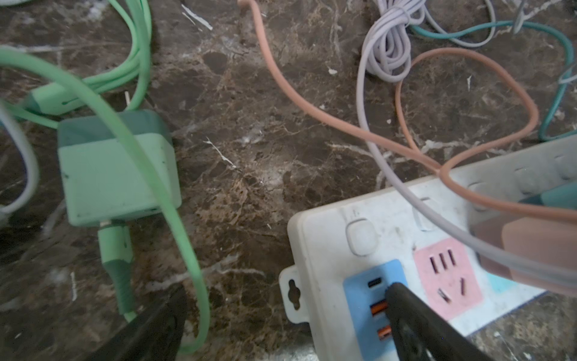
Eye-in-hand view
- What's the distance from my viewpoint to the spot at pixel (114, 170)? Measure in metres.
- I'd estimate 0.089 metres.
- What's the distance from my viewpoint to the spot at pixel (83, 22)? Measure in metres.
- I'd estimate 0.125 metres.
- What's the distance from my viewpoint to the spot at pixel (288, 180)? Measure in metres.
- I'd estimate 0.130 metres.
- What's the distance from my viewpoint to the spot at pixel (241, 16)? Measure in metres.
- I'd estimate 0.150 metres.
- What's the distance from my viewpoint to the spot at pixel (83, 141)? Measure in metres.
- I'd estimate 0.088 metres.
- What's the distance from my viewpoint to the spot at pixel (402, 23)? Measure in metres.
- I'd estimate 0.158 metres.
